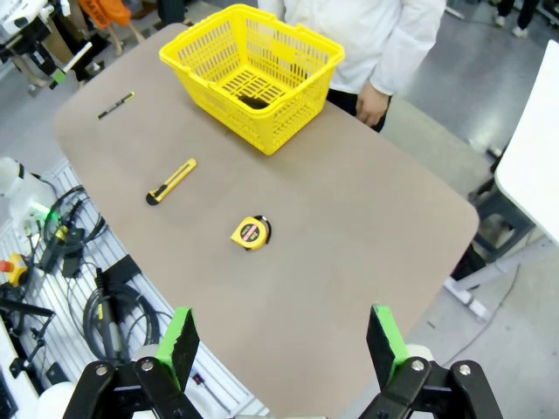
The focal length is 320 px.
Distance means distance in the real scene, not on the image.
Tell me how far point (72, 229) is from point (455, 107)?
7.531ft

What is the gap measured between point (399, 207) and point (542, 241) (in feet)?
1.891

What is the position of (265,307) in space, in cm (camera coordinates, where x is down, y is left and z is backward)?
(16.7, 2.7, -57.5)

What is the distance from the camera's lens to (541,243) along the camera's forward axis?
2.421 feet

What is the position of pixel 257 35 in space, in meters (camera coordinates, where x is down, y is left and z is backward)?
(-0.457, 0.056, -0.706)

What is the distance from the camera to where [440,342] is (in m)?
1.357

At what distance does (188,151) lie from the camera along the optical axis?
727mm

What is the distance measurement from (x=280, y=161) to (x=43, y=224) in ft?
2.502

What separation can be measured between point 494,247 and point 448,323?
18.01 inches

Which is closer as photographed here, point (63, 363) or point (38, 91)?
point (63, 363)

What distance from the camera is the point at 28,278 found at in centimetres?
74.0

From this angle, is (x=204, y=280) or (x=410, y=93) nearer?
(x=204, y=280)

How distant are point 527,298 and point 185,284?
1803mm

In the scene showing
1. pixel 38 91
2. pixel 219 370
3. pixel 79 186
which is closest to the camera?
pixel 219 370

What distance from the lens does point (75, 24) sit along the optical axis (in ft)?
6.121

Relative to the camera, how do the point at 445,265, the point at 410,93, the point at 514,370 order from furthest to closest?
the point at 410,93 > the point at 514,370 > the point at 445,265

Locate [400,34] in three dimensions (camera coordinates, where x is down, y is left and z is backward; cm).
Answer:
(-40.4, -26.6, -58.4)

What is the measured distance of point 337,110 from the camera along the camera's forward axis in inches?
29.25

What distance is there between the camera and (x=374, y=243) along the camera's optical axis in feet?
1.995

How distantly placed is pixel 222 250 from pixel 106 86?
2.330ft

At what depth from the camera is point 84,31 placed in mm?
1971

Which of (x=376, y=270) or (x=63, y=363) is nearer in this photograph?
(x=376, y=270)

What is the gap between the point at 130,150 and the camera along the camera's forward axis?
74.5cm
